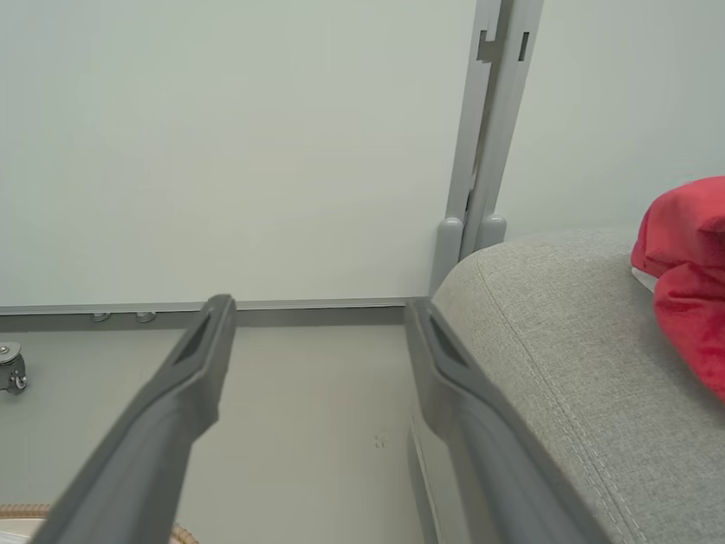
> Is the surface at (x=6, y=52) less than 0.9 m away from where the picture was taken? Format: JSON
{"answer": true}
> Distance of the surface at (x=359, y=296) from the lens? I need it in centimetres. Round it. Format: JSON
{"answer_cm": 78}
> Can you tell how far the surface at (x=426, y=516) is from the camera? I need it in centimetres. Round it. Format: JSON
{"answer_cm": 54}
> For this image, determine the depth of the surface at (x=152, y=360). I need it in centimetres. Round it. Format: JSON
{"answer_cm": 72}
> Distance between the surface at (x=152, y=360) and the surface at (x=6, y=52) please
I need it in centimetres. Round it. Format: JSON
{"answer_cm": 52}
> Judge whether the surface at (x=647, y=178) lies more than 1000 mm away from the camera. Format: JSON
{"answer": false}
